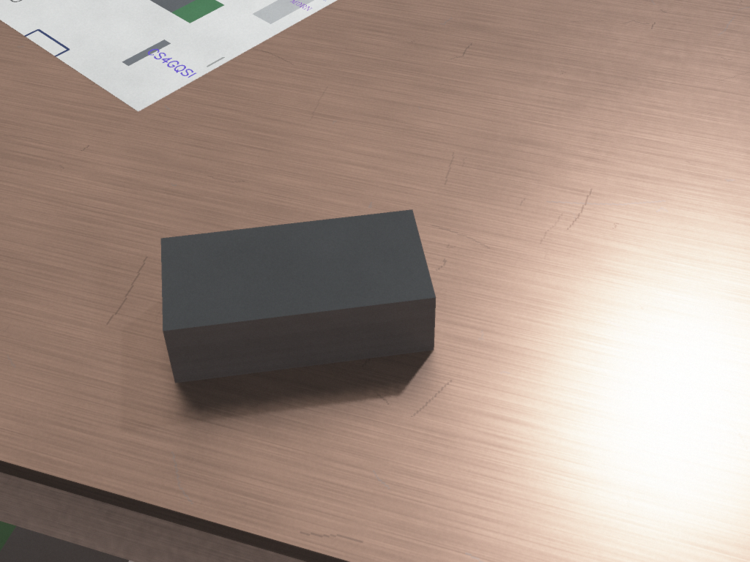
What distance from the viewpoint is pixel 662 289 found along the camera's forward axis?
0.30 m

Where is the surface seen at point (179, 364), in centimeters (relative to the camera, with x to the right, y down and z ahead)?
(-4.9, 2.1, 27.2)

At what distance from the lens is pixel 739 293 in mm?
297

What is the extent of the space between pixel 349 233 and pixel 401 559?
8.8 cm

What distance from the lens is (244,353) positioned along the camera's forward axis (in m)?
0.27

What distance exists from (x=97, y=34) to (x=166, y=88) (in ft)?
0.15

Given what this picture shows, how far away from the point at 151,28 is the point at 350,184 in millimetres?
115

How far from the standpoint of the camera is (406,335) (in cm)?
27.8

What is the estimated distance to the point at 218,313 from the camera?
0.27 meters

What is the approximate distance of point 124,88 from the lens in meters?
0.37

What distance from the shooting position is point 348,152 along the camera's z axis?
1.121 ft

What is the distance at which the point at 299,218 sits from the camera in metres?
0.32

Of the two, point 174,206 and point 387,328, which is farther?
point 174,206

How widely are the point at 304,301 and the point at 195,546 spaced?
0.07 meters

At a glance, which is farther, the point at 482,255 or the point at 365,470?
the point at 482,255

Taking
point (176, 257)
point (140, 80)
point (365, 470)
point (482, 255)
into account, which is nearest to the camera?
point (365, 470)

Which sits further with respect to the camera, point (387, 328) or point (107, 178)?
point (107, 178)

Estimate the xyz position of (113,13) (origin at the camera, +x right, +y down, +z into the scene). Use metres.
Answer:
(-0.097, -0.100, 0.400)

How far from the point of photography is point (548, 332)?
28.8cm

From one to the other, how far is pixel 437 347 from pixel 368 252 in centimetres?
3.1

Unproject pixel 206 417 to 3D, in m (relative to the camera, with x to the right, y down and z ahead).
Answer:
(-0.042, 0.034, 0.270)

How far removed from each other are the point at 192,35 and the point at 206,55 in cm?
1.4

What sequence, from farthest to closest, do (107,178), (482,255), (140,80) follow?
(140,80) > (107,178) > (482,255)
